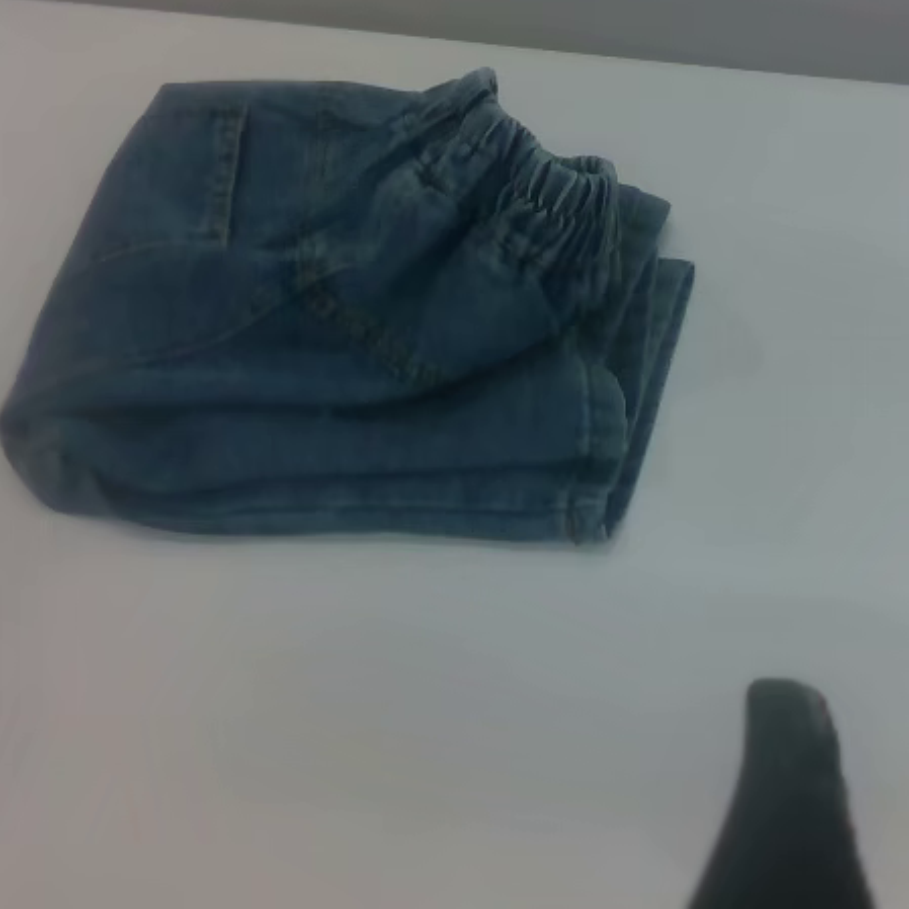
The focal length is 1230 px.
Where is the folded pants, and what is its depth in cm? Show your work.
Pixel: (318, 343)
Opposite edges: (48, 293), (684, 310)
Span in the image = √((684 - 48)² + (310 - 293)²) = 636 px
Real span ≈ 29.1 cm
Depth = focal length · real span / span in the image = 1230 · 29.1 / 636 = 56.3 cm
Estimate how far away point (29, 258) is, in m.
0.611
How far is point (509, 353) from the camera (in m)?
0.527
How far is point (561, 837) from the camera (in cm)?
44.6
